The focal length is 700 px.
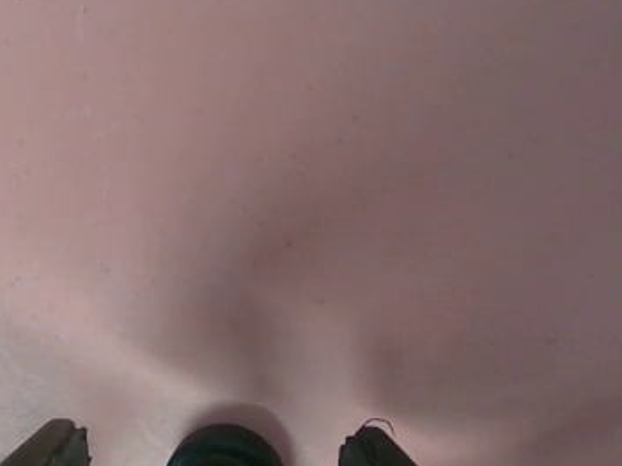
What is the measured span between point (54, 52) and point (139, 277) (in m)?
0.04

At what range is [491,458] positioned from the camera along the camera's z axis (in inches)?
4.21

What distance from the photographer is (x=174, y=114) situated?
3.94 inches

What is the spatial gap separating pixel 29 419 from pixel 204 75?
0.07 m

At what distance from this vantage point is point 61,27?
0.323 ft

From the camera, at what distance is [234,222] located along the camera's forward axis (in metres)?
0.10

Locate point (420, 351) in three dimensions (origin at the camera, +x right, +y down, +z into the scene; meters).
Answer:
(0.016, 0.017, 0.105)

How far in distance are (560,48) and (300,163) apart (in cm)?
3.7

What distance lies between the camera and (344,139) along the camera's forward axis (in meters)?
0.10

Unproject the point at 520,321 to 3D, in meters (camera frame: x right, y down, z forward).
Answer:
(0.029, 0.012, 0.103)

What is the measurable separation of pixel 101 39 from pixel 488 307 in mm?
68

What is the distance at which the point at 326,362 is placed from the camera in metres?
0.11

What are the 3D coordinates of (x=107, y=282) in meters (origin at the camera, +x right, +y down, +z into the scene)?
(-0.032, 0.008, 0.107)

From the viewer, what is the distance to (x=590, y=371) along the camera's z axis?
4.06 inches

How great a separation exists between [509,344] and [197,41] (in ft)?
0.20

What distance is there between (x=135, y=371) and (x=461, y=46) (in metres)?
0.07

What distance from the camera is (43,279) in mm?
108

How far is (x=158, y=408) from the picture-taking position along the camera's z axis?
11.1cm
